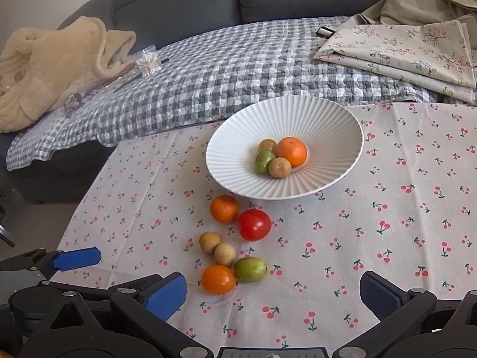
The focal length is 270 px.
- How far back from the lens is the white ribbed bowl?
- ~0.368 metres
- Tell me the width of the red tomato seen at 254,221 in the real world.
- ~0.037 metres
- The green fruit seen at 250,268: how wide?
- ~0.034 metres
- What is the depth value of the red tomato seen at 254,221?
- ~0.305 metres
